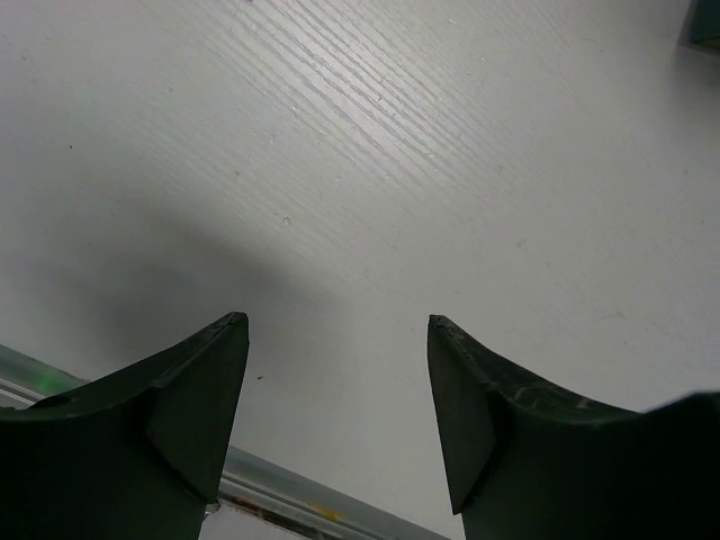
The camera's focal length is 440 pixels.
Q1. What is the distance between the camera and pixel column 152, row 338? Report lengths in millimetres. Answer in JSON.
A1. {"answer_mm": 235}

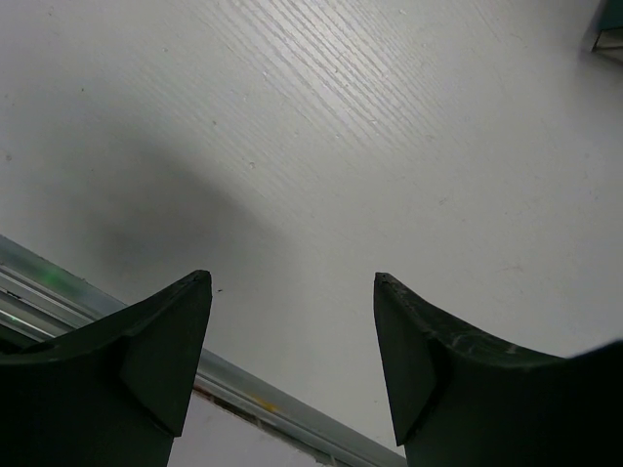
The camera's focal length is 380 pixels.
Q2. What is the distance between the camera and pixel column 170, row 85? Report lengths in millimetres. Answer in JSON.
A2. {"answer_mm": 222}

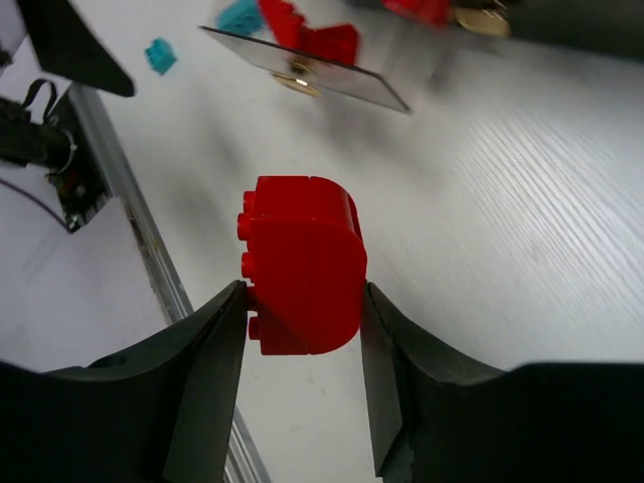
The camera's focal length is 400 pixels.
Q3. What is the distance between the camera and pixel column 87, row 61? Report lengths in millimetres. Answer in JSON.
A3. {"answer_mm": 266}

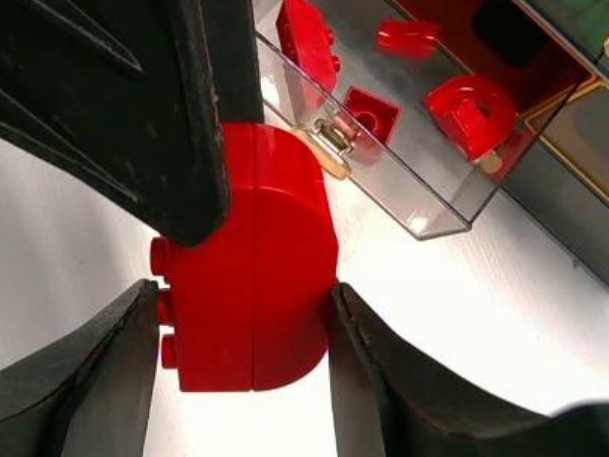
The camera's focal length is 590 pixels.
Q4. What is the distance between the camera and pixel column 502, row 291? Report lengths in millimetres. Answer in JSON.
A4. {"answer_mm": 451}

